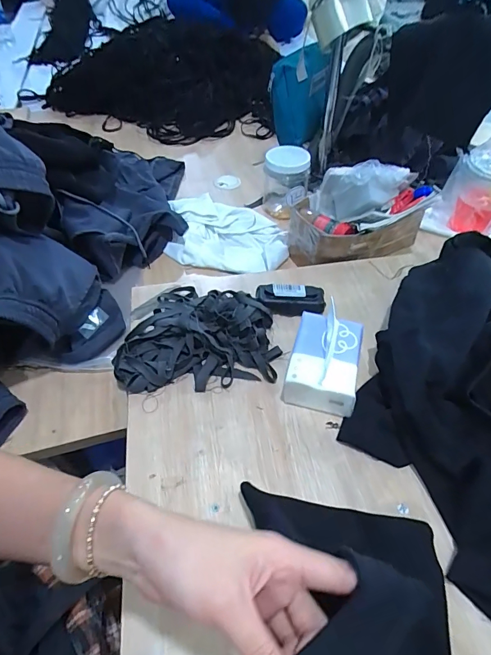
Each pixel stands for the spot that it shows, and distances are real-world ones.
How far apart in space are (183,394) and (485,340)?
371mm

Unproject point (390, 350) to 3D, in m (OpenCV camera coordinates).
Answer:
(0.181, 0.029, 0.485)

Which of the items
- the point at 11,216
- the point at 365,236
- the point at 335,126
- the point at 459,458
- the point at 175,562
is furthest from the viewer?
the point at 335,126

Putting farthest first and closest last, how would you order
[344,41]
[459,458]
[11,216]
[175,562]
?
[344,41], [11,216], [459,458], [175,562]

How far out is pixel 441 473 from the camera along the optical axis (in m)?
0.427

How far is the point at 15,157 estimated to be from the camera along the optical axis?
1.609 ft

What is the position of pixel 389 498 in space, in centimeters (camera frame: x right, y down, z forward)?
(16.0, 19.1, 43.2)

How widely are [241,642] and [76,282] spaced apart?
0.492 meters

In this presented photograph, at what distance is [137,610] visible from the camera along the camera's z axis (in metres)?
0.368

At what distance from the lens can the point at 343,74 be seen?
788mm

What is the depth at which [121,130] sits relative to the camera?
1136 mm

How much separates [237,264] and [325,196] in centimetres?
21.2

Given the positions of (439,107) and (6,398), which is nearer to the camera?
(6,398)

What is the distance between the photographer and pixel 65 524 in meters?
0.260

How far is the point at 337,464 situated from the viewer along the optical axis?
46.0 centimetres

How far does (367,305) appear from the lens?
60.7 centimetres

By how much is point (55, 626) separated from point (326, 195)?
2.372ft

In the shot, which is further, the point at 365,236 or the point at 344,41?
the point at 344,41

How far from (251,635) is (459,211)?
812mm

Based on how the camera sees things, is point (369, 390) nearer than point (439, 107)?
Yes

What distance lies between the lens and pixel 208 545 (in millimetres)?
230

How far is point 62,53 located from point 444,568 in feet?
6.890

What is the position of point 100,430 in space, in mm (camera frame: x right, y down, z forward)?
(-197, 140, 527)
